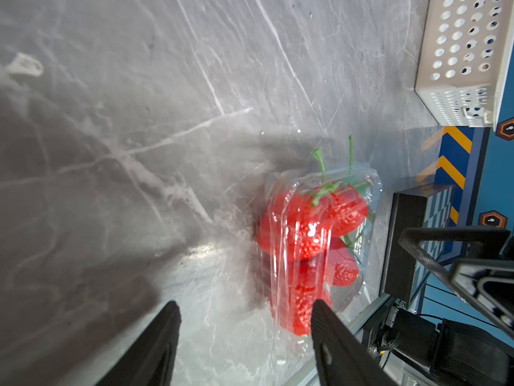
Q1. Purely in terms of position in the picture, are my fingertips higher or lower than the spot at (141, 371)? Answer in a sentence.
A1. The fingertips are higher in the picture.

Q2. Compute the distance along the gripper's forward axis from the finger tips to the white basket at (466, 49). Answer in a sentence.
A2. For the fingertips to be even with the white basket at (466, 49), the arm must advance 0.251 meters.

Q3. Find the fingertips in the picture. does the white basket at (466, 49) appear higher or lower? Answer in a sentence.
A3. In the picture, the white basket at (466, 49) appears higher than the fingertips.

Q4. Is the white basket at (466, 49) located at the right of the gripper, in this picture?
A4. Yep.

